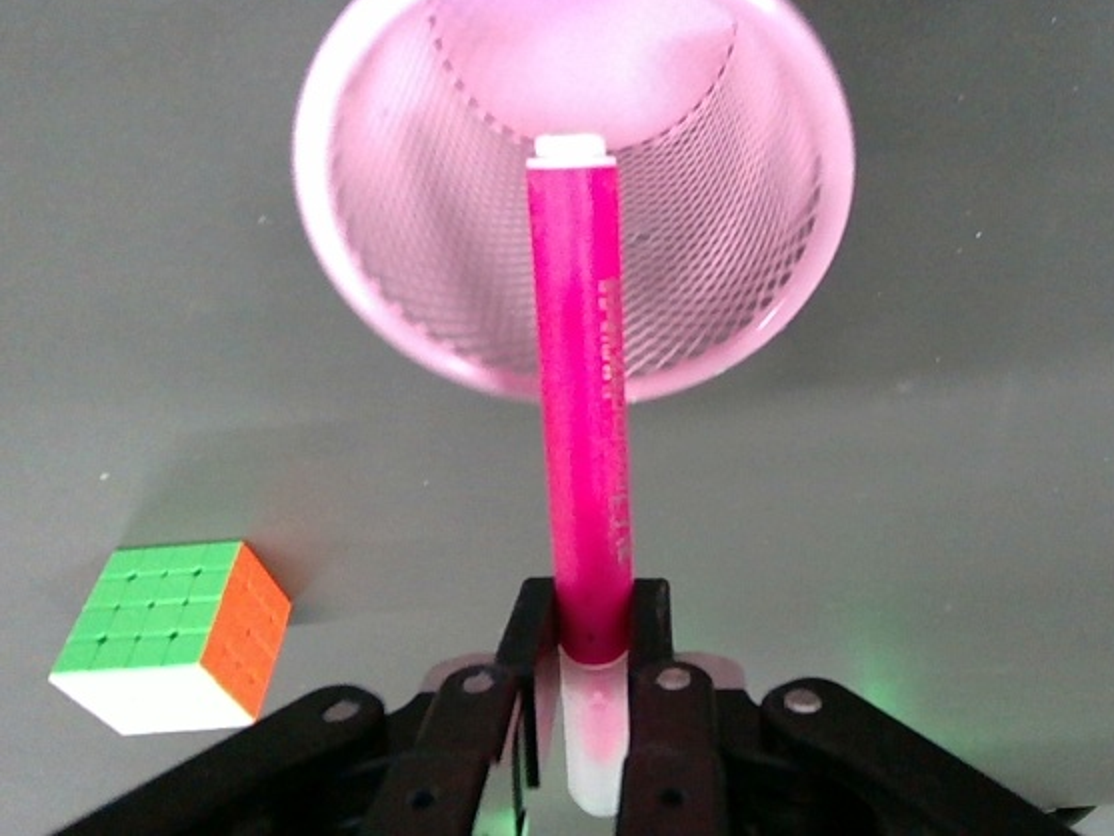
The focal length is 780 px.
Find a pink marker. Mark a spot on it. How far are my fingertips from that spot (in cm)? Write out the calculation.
Where the fingertips would meet: pixel (597, 657), depth ≈ 16.4 cm
Pink marker: pixel (571, 175), depth ≈ 12.4 cm
Ahead = object depth − fingertip depth = 12.4 − 16.4 = -4.0 cm
Right of the fingertips ≈ -0.2 cm
Down from the fingertips ≈ -9.2 cm
Distance = √(ahead² + right² + down²) = √((-4.0)² + (-0.2)² + (-9.2)²) = 10.0 cm
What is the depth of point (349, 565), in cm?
36.7
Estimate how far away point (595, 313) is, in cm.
13.0
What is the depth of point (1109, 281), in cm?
26.9
